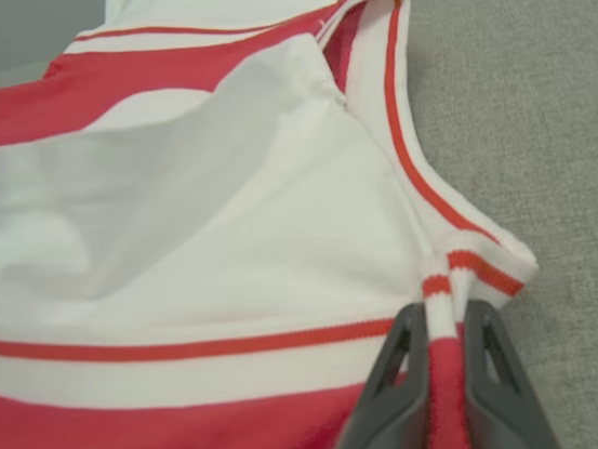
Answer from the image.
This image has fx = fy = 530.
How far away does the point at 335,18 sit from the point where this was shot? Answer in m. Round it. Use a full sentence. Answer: The photo places the point at 335,18 at a depth of 0.19 m.
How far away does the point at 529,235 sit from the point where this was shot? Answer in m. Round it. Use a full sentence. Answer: The photo places the point at 529,235 at a depth of 0.13 m.
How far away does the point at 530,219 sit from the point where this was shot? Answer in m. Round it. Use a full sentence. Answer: The photo places the point at 530,219 at a depth of 0.14 m.
